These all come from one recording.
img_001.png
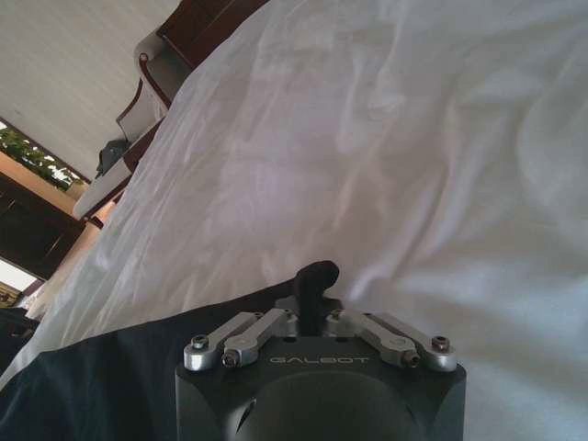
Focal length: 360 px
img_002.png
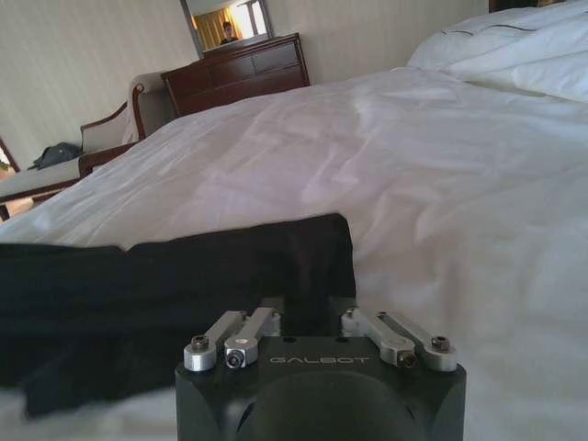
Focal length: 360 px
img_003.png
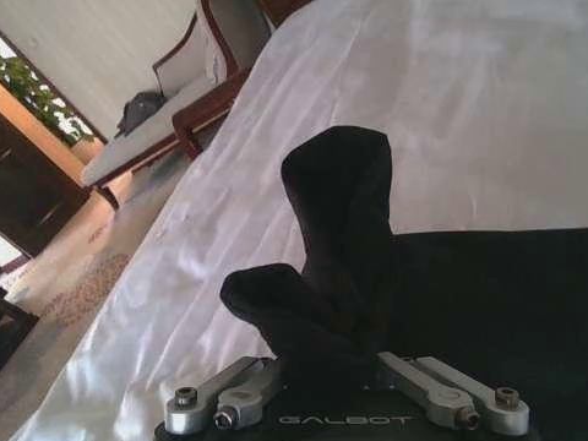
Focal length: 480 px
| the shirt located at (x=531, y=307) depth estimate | 27 cm |
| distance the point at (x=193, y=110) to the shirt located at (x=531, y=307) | 158 cm |
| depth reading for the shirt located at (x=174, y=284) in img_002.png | 30 cm |
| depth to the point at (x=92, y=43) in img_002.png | 327 cm |
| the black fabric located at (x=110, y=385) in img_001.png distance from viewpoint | 31 cm |
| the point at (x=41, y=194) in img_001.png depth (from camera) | 433 cm |
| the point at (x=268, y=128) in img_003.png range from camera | 81 cm |
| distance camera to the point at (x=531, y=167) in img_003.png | 36 cm |
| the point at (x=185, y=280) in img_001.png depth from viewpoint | 37 cm |
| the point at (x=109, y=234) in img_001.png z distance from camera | 66 cm |
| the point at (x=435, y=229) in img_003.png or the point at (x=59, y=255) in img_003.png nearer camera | the point at (x=435, y=229) in img_003.png |
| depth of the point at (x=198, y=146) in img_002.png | 81 cm |
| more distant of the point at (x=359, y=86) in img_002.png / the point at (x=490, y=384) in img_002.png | the point at (x=359, y=86) in img_002.png |
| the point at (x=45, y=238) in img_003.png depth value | 449 cm |
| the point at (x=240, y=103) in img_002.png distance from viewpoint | 142 cm |
